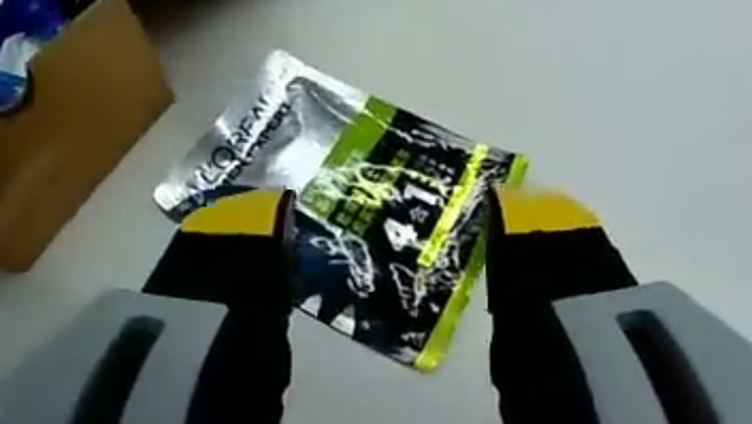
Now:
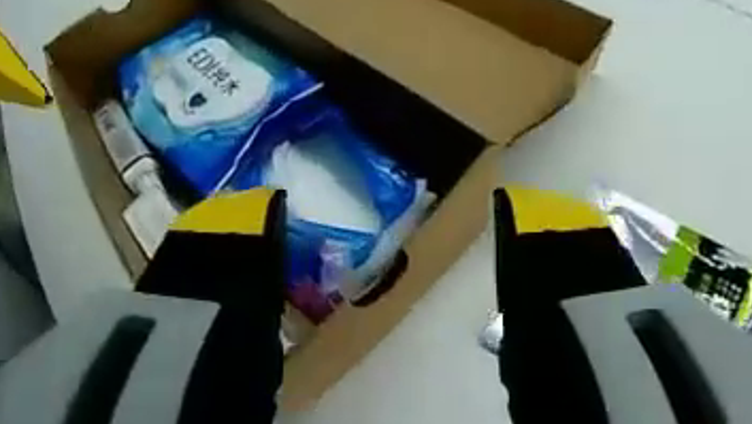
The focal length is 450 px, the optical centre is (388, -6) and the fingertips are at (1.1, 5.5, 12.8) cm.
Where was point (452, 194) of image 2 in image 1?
[76, 23]
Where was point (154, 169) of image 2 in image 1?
out of view
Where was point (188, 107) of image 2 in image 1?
out of view
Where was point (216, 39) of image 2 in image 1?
out of view
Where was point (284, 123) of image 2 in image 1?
[14, 11]
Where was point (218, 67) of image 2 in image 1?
out of view
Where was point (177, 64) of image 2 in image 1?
out of view
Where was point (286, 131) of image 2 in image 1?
[19, 21]
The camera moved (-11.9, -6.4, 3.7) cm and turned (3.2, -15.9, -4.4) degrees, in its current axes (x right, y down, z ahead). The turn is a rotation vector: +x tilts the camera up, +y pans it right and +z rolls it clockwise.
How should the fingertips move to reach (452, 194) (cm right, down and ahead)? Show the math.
Same point in image 1: (76, 23)
Lens distortion: too large to triangulate
Depth by eye ≈ 16.0 cm
Right of the camera ≈ 2.5 cm
Down from the camera ≈ 7.7 cm
From the fingertips = (right, down, depth) - fingertips = (2.5, 7.7, 16.0) - (1.1, 5.5, 12.8) = (1.4, 2.2, 3.2) cm
Would closing now pinch that exact spot? no
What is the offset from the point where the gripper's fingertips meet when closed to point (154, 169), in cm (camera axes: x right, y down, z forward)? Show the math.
Same point in image 1: out of view, so can't triangulate
Depth by eye ≈ 25.3 cm
Right of the camera ≈ -15.5 cm
Down from the camera ≈ 11.6 cm
From the fingertips = (right, down, depth) - fingertips = (-15.5, 11.6, 25.3) - (1.1, 5.5, 12.8) = (-16.6, 6.1, 12.5) cm
Would closing now pinch that exact spot? no
